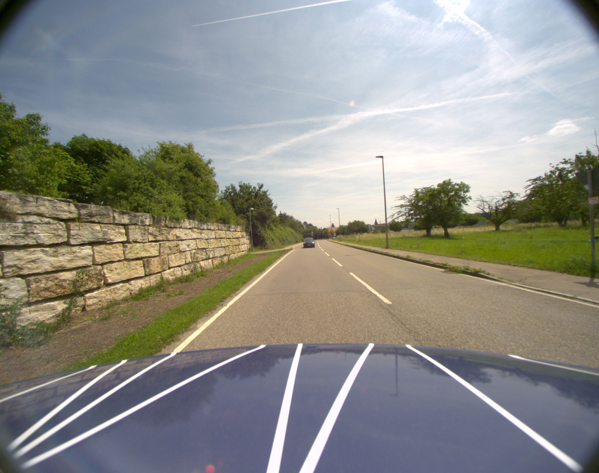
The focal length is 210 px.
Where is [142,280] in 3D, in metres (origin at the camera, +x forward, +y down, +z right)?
(6.48, 1.27, -4.89)

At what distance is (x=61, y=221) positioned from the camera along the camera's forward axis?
447 centimetres

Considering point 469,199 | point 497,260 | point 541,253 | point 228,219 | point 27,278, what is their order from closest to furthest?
point 27,278, point 497,260, point 541,253, point 228,219, point 469,199

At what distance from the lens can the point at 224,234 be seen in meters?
13.5

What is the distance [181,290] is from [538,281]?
36.7 ft

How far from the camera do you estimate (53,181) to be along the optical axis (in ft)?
16.9

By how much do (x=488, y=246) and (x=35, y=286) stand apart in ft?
66.2

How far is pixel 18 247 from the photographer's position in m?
3.79

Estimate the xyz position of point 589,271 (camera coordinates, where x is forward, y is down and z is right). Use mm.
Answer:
(5598, 881, 7681)

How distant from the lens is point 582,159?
11.9m

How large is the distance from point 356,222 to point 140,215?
72.8 metres

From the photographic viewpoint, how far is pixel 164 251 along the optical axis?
7635 mm

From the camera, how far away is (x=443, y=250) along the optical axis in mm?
13592

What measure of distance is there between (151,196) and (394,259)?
42.5ft

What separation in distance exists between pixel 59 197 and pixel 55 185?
36 cm

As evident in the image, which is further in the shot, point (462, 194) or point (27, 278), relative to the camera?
point (462, 194)

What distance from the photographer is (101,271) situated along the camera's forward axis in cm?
531

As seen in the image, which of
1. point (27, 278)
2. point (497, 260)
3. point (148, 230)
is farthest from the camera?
point (497, 260)

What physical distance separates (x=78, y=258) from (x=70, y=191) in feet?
20.7

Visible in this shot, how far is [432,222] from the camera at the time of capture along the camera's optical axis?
27049 mm

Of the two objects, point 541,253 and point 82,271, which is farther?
point 541,253

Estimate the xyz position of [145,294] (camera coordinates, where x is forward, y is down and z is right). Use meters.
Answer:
(6.33, 1.68, -4.66)
